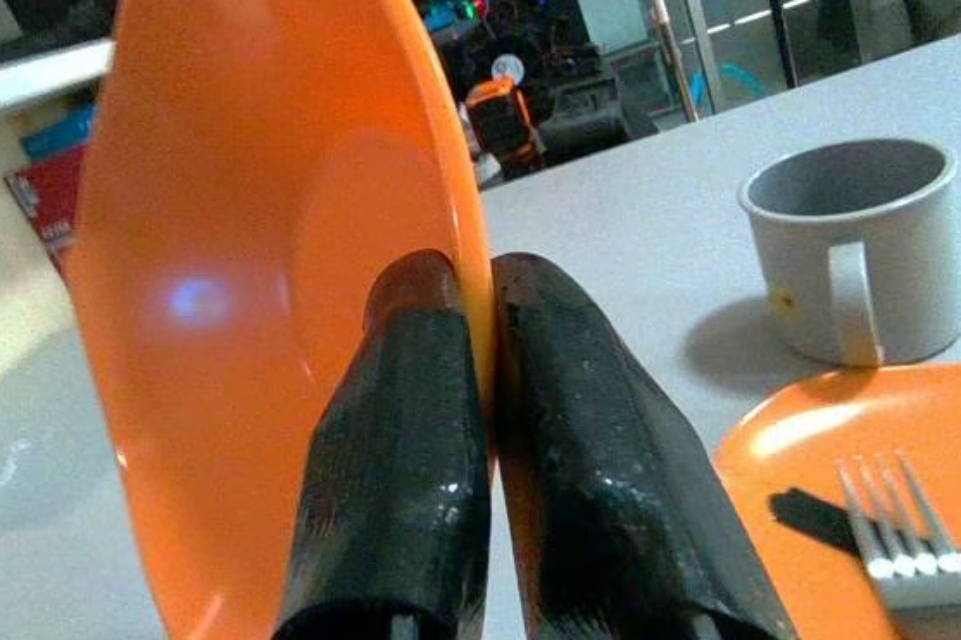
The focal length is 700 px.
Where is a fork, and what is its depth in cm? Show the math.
Pixel: (922, 578)
Edges: (866, 571), (947, 531)
Apparent size = √((947 - 866)² + (571 - 531)²) = 90 px
Physical size ≈ 2.8 cm
Depth = focal length · physical size / apparent size = 700 · 2.8 / 90 = 21.8 cm
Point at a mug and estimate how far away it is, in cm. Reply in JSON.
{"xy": [853, 219], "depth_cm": 28.5}
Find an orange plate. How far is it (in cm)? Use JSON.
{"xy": [204, 354], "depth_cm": 20.9}
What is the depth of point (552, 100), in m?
0.849
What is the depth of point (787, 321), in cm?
32.3
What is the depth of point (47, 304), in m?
0.885
